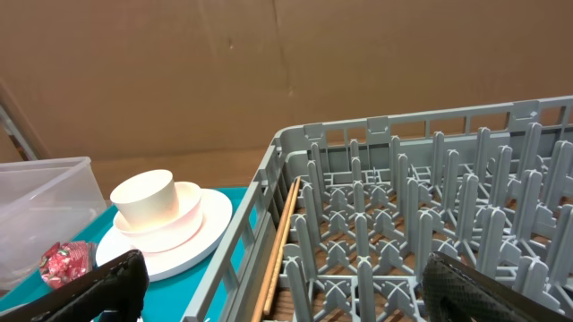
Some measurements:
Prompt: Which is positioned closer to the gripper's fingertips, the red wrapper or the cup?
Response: cup

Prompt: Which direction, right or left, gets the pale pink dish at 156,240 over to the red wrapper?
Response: left

